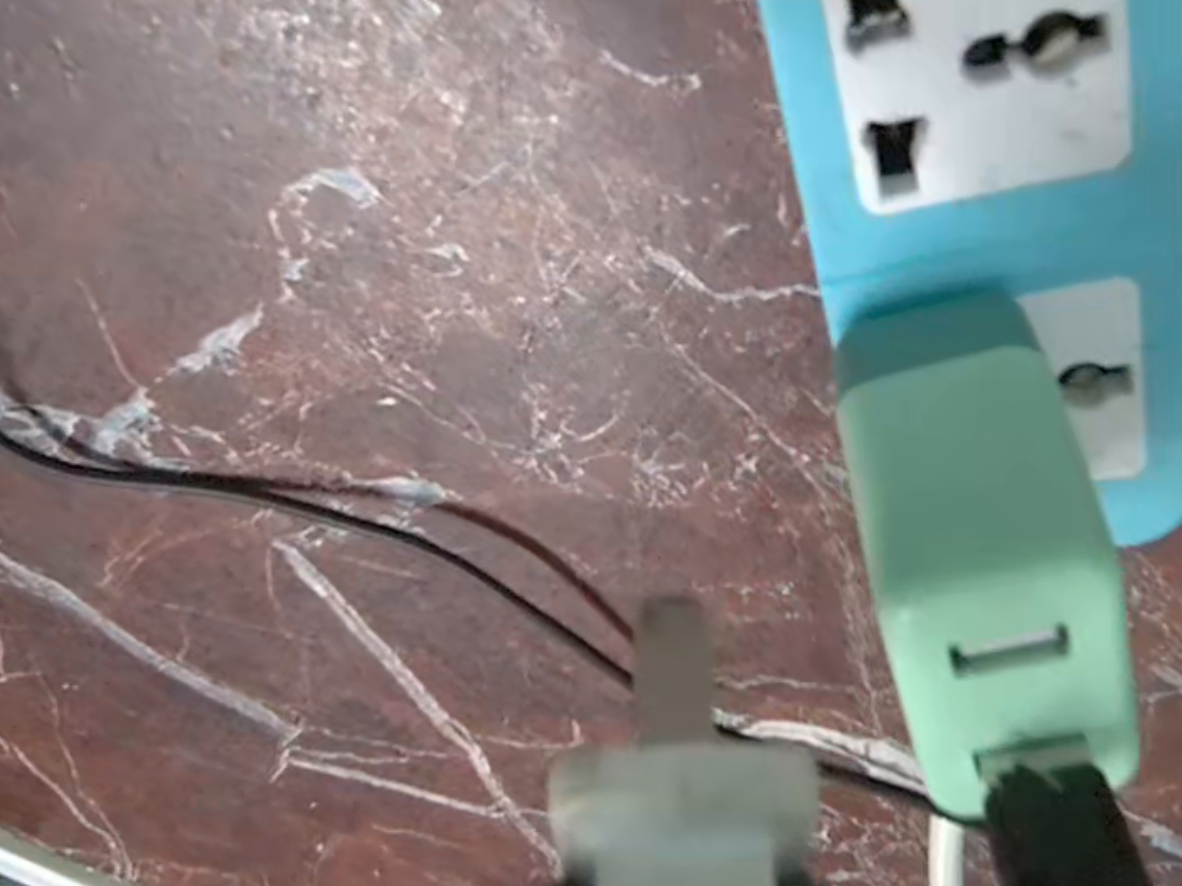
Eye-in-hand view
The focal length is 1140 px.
depth to the green adapter: 11.8 centimeters.
the green adapter grasp width: 2.5 centimeters.
